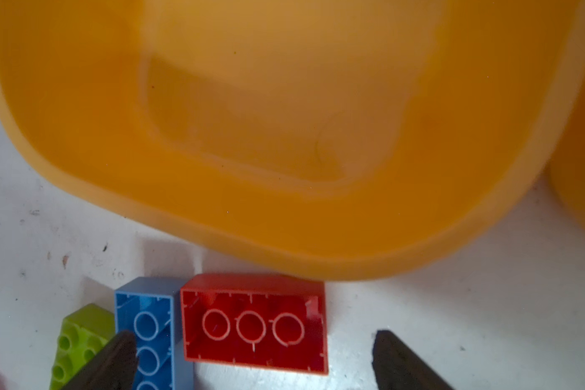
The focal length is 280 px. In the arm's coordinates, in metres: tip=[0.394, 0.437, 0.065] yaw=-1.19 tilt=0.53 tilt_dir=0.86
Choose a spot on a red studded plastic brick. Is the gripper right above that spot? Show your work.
Red studded plastic brick: pixel (254, 318)
Where the gripper would land: (266, 308)
Error right in the image ≈ -0.007 m
Error up in the image ≈ -0.007 m
Image right, in the arm's axes = (cos(yaw), sin(yaw)) = (cos(-1.19), sin(-1.19)) = (0.372, -0.928)
Image up, in the arm's axes = (-sin(yaw), cos(yaw)) = (0.928, 0.372)
Move = error right × image right + error up × image up = -0.007 × (0.372, -0.928) + (-0.007) × (0.928, 0.372) = (-0.009, 0.004) m
New position = tip + move = (0.394, 0.437) + (-0.009, 0.004) = (0.385, 0.441) m
Distance to move = √((-0.009)² + 0.004²) = 0.010 m
Lined up (within 0.02 m)? 0.010 < 0.02, so yes
